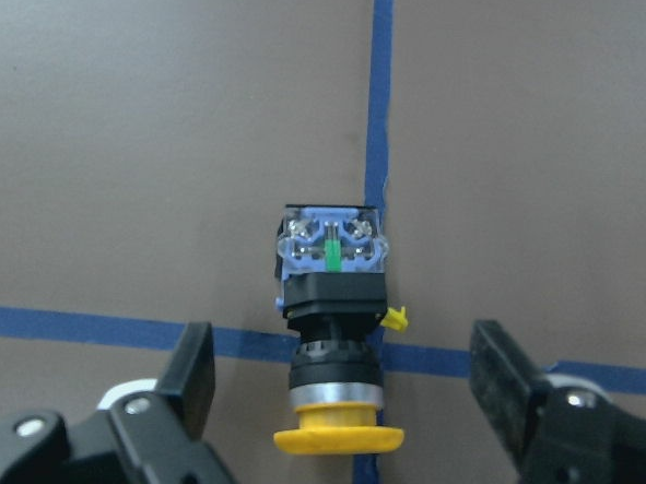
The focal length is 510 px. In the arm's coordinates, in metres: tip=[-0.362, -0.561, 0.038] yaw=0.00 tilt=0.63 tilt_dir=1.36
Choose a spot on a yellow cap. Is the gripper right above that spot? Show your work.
Yellow cap: pixel (338, 428)
Going straight down, the gripper lands at: (341, 343)
Offset right in the picture ≈ -0.002 m
Offset up in the picture ≈ -0.024 m
Picture right, in the arm's axes = (cos(yaw), sin(yaw)) = (cos(0.00), sin(0.00)) = (1.000, 0.000)
Picture up, in the arm's axes = (-sin(yaw), cos(yaw)) = (0.000, 1.000)
Move = offset right × picture right + offset up × picture up = -0.002 × (1.000, 0.000) + (-0.024) × (0.000, 1.000) = (-0.002, -0.024) m
Goal = tip + move = (-0.362, -0.561) + (-0.002, -0.024) = (-0.364, -0.585) m
Distance to move = √((-0.002)² + (-0.024)²) = 0.024 m
Lined up (within 0.02 m)? 0.024 ≥ 0.02, so no
